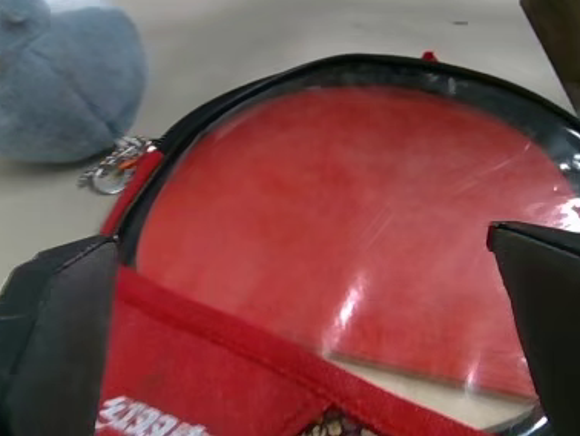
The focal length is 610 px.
<question>I'm trying to tell which is farther from the camera, point (379, 177) or point (338, 297).</question>
<answer>Point (379, 177)</answer>
<question>Tell me the distance between point (388, 9) and point (283, 398). Roughly is fine.</question>
<answer>Roughly 10 in</answer>
<question>Where along the depth axis is point (283, 398), counting from the camera? Roughly is fine.</question>
<answer>Roughly 6 in</answer>
